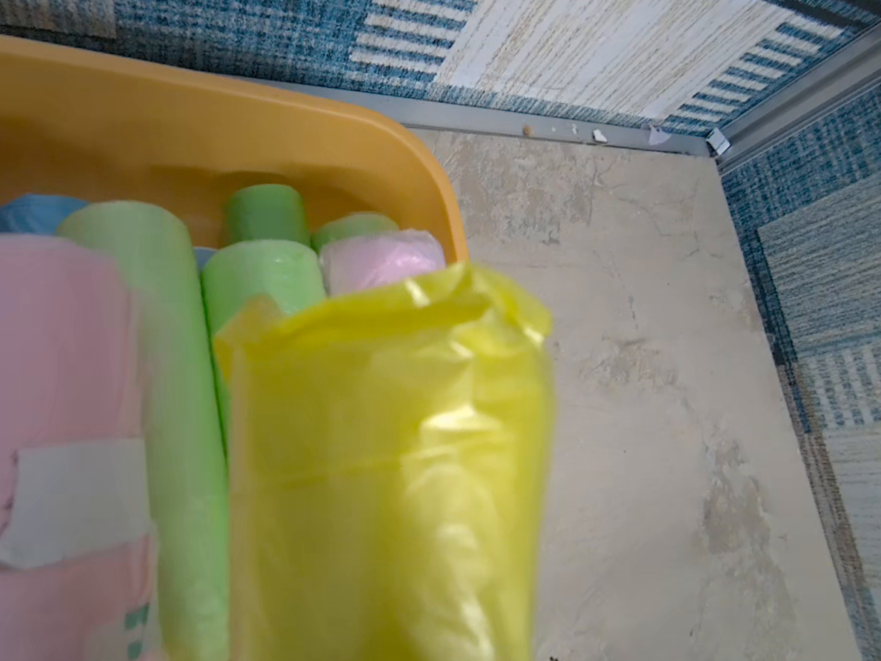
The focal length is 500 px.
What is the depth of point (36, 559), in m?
0.114
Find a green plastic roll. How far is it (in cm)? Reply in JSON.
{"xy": [263, 210], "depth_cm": 23.9}
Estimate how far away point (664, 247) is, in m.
0.419
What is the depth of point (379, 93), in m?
0.361
